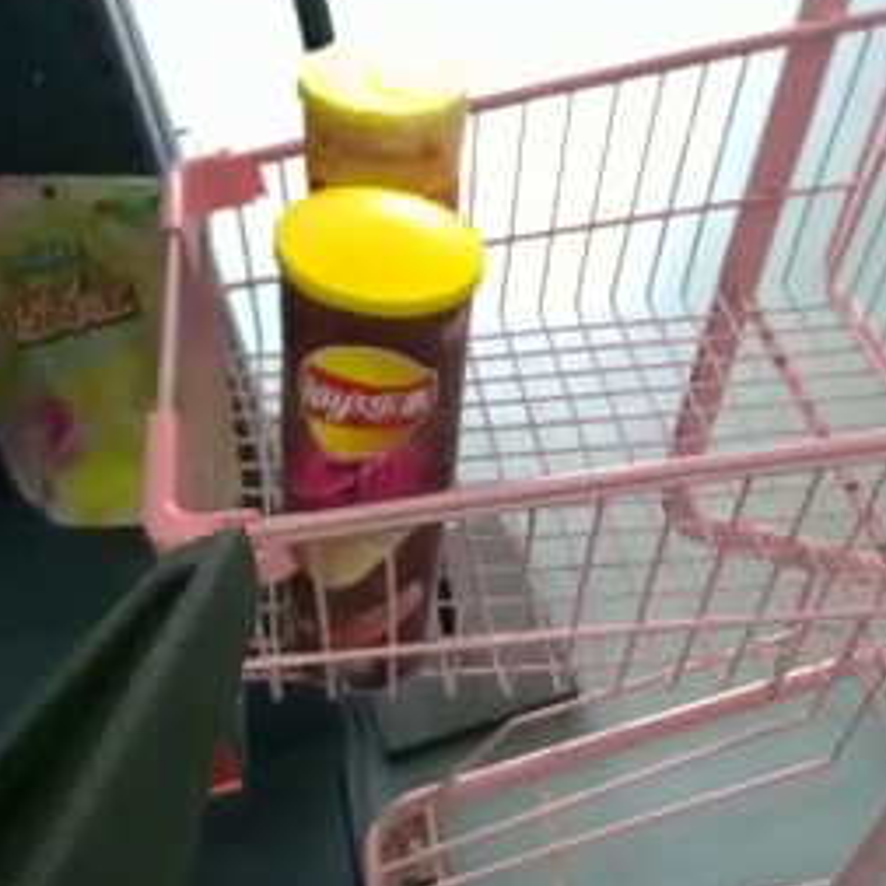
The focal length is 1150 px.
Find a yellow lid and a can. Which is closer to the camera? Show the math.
Yellow lid: at (376, 250), depth ≈ 36.8 cm
Can: at (383, 113), depth ≈ 44.7 cm
Compare the depths: 36.8 < 44.7
Closer to the camera: yellow lid
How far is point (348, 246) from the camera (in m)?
0.368
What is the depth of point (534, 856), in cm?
112.7
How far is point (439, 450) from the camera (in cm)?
41.7
